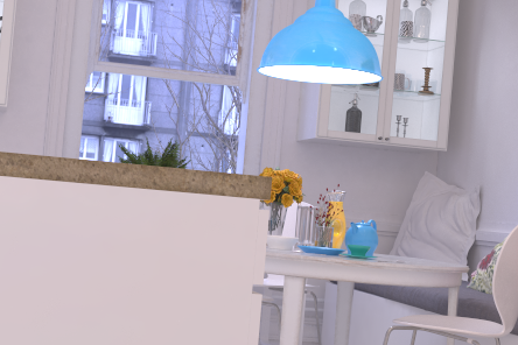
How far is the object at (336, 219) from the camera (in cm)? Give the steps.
Endpoints: (334, 189), (339, 248)
Real size ~ 25.7 cm
Size in pixels = sqrt((339 - 334)**2 + (248 - 189)**2) = 59 px
Focal length ~ 1030 px
Distance from the camera = focal length * real size / size in pixels = 1030 * 25.7 / 59 = 448.7 cm
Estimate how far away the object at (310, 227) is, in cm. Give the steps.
Endpoints: (307, 203), (307, 246)
Real size ~ 18.6 cm
Size in pixels = 246 - 203 = 43 px
Distance from the camera = focal length * real size / size in pixels = 1030 * 18.6 / 43 = 445.5 cm
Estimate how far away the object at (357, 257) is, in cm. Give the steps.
Endpoints: (338, 255), (376, 256)
Real size ~ 14.7 cm
Size in pixels = sqrt((376 - 338)**2 + (256 - 255)**2) = 38 px
Distance from the camera = focal length * real size / size in pixels = 1030 * 14.7 / 38 = 398.4 cm
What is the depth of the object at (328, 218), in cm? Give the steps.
Endpoints: (334, 189), (335, 248)
Real size ~ 24.4 cm
Size in pixels = sqrt((335 - 334)**2 + (248 - 189)**2) = 59 px
Distance from the camera = focal length * real size / size in pixels = 1030 * 24.4 / 59 = 426.0 cm
